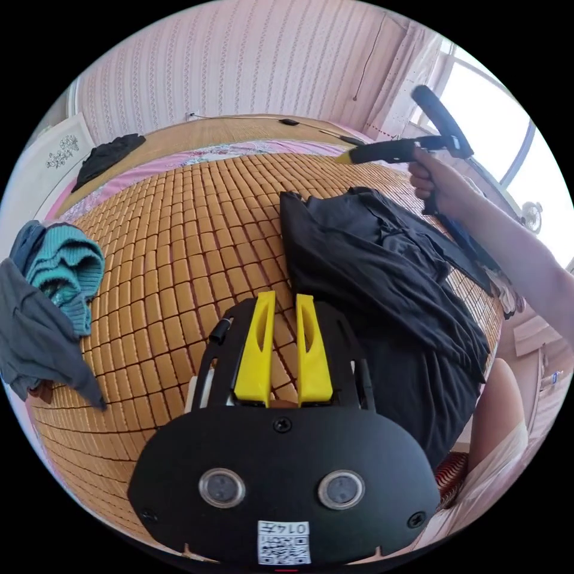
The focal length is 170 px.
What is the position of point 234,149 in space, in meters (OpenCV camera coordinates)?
(-0.211, -0.536, 0.476)

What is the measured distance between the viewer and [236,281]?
240mm

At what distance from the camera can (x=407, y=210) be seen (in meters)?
0.421

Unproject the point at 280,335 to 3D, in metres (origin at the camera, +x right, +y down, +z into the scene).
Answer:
(-0.013, 0.057, 0.216)

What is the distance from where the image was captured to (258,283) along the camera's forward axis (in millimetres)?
245

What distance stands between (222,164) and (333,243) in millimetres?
431

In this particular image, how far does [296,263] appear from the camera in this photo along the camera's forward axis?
0.856 feet

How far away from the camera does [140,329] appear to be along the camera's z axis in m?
0.180

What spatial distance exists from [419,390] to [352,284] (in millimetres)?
210

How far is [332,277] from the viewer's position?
236mm

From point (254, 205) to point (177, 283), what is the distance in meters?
0.219

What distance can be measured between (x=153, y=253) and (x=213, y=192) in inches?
7.76

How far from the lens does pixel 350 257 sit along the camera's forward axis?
0.268 metres

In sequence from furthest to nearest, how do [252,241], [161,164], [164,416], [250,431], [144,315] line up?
1. [161,164]
2. [252,241]
3. [144,315]
4. [164,416]
5. [250,431]

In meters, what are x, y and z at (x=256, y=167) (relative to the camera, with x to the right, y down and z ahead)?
(-0.100, -0.368, 0.415)

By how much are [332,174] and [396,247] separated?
1.096 feet

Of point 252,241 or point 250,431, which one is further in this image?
point 252,241

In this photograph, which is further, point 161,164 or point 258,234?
point 161,164

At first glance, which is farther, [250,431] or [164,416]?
[164,416]

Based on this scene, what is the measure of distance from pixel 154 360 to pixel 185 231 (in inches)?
8.90

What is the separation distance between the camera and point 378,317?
0.728 feet

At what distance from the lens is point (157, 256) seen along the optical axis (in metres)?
0.233

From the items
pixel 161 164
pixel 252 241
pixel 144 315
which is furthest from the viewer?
pixel 161 164
